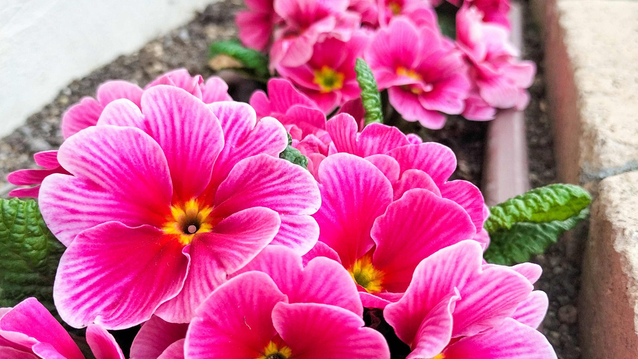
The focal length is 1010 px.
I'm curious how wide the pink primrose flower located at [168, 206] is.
Edge to edge, the pink primrose flower located at [168, 206] spans 0.056 m.
